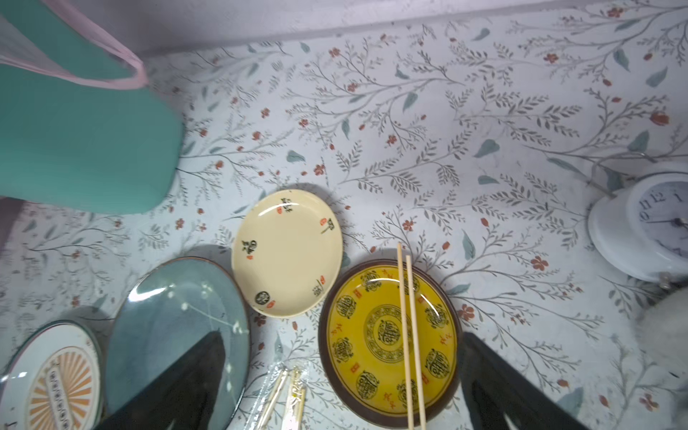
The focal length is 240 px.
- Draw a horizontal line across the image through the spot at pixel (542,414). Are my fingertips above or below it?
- above
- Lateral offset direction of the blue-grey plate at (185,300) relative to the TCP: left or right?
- left
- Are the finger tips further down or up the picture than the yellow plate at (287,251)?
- down
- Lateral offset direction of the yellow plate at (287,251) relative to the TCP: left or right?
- left
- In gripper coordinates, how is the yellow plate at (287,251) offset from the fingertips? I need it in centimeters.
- 7.4 centimeters left, 10.3 centimeters down, 20.3 centimeters forward
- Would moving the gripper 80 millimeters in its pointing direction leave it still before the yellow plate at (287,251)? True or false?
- true
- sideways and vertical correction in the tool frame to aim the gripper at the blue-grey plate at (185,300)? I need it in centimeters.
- 21.7 centimeters left, 16.3 centimeters down
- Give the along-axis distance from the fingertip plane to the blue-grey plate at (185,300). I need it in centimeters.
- 18.0 centimeters
